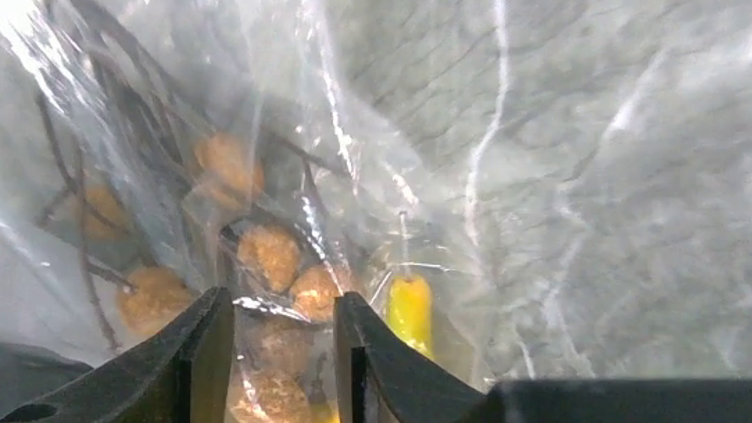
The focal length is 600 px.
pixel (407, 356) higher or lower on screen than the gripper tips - Lower.
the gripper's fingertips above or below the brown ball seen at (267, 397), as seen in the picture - Above.
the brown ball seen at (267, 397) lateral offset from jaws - 0.006 m left.
